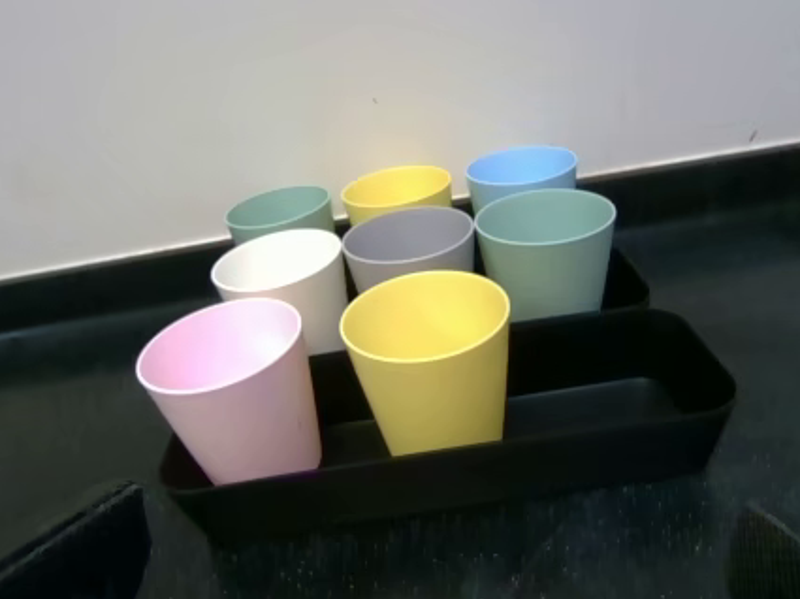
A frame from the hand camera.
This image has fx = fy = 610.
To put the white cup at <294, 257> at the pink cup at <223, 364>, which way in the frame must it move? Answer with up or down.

down

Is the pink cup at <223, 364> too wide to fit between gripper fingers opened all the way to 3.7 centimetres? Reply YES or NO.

YES

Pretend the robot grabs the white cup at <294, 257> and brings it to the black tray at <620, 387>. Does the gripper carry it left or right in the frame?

right

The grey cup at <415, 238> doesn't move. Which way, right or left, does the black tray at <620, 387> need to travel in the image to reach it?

left

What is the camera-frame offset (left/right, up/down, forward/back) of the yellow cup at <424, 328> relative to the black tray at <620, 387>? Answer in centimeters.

left by 11; up by 3; back by 3

